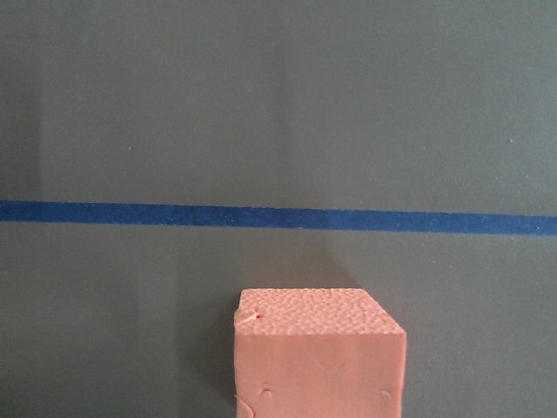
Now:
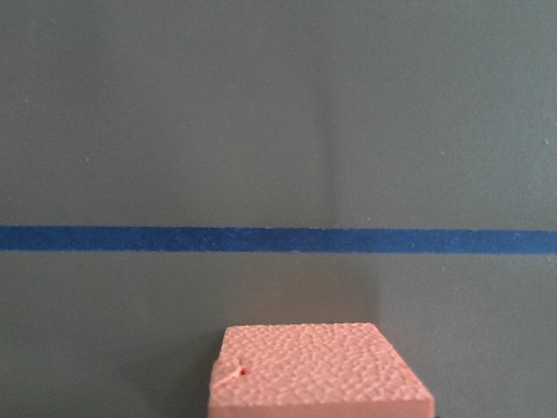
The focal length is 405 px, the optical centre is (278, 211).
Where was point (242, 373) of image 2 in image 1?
[258, 317]
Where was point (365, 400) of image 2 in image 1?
[353, 333]
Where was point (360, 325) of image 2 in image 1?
[353, 289]
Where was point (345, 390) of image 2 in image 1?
[338, 327]
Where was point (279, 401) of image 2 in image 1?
[288, 333]
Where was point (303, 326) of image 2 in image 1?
[305, 289]
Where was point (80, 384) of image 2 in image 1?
[119, 335]
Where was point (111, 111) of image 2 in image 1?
[150, 108]
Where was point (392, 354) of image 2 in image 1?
[377, 308]
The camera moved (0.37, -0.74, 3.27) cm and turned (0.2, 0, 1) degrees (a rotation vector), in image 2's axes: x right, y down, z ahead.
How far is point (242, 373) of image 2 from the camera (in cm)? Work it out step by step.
Match in image 1: (258, 317)
Lens distortion: small
With the camera's turn undone = (258, 317) rotated by (-0.2, 0, -1) degrees = (260, 319)
Parallax in y = 319 - 373 = -54 px
Pixels from centre = 319 - 211 = 108 px
Depth = (focal length * move down - pixels from centre * move ahead) / parallax = (405 * (-0.74) - 108 * 3.27) / (-54) = (-299.7 - 353.16) / (-54) = -652.86 / (-54) = 12.1 cm
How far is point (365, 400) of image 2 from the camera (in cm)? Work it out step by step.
Match in image 1: (353, 333)
Lens distortion: small
With the camera's turn undone = (353, 333) rotated by (-0.2, 0, -1) degrees = (355, 333)
Parallax in y = 333 - 400 = -67 px
Pixels from centre = 333 - 211 = 122 px
Depth = (focal length * move down - pixels from centre * move ahead) / parallax = (405 * (-0.74) - 122 * 3.27) / (-67) = (-299.7 - 398.94) / (-67) = -698.64 / (-67) = 10.4 cm
